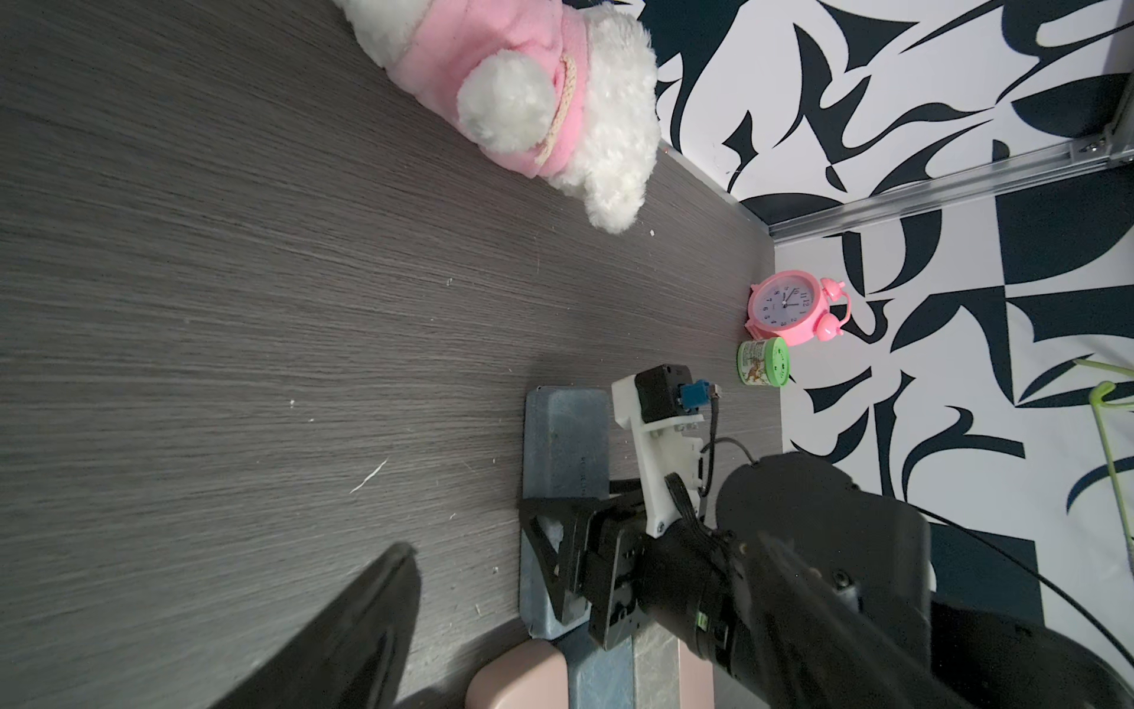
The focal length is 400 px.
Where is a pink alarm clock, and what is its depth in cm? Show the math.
Position in the image: (789, 303)
Opposite edges: (792, 345), (806, 273)
Size in pixels = √((806 − 792)² + (345 − 273)²) = 73 px
True size ≈ 10.6 cm
Distance = focal length × true size ÷ size in pixels = 400 × 10.6 ÷ 73 = 58.1 cm
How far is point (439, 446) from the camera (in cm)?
26.1
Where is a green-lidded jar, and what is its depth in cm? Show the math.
Position in the image: (762, 355)
Opposite edges: (737, 364), (789, 361)
Size in pixels = √((789 − 737)² + (364 − 361)²) = 52 px
True size ≈ 7.4 cm
Distance = focal length × true size ÷ size in pixels = 400 × 7.4 ÷ 52 = 56.9 cm
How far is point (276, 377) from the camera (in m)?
0.202
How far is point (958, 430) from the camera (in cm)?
59.6
